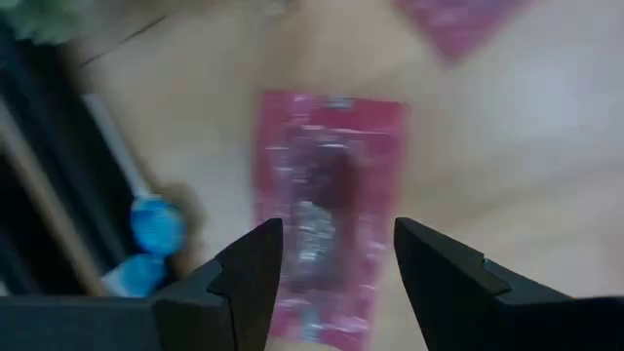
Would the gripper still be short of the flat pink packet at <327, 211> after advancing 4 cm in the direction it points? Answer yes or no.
no
